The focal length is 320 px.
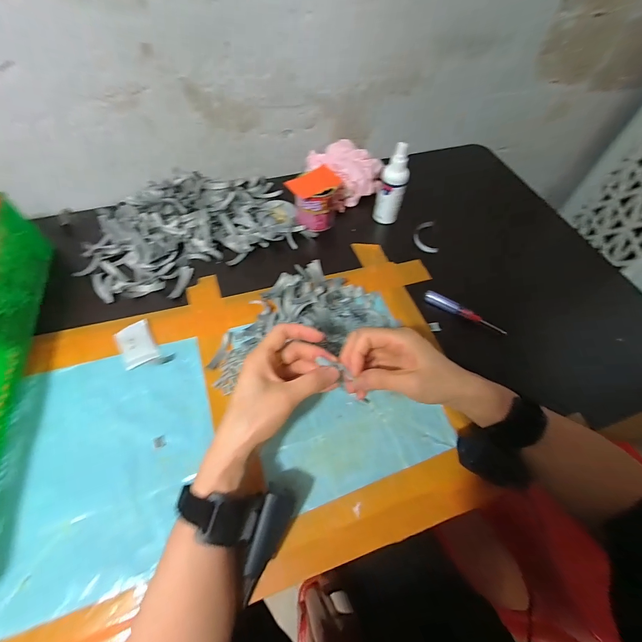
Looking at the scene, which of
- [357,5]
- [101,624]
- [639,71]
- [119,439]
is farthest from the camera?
[639,71]

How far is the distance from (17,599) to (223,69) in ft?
2.098

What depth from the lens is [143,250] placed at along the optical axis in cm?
49.3

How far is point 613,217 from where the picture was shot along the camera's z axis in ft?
2.294

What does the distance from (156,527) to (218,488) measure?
112 mm

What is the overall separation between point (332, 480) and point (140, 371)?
26.4 cm

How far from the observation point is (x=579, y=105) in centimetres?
81.5

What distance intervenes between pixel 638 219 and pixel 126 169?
94.2cm

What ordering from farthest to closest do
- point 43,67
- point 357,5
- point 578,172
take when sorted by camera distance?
1. point 578,172
2. point 357,5
3. point 43,67

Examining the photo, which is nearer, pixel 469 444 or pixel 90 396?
pixel 469 444

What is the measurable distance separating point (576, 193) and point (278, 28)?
2.654ft

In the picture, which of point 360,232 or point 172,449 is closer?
point 172,449

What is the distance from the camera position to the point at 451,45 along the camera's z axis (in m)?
0.579

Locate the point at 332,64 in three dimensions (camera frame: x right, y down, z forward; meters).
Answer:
(0.019, -0.413, 0.520)

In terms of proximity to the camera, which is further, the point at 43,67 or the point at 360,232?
the point at 360,232

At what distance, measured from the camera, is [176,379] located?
0.396 m

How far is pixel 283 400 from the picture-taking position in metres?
0.281

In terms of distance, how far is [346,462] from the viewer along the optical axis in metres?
0.349

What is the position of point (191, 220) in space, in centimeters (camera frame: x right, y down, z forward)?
(-20.5, -15.9, 50.9)

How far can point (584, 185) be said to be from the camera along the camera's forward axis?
80.3 cm

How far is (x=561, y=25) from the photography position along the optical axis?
555 millimetres

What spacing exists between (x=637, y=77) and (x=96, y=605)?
1209 mm

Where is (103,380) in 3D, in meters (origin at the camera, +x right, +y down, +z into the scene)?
(-0.262, 0.072, 0.388)
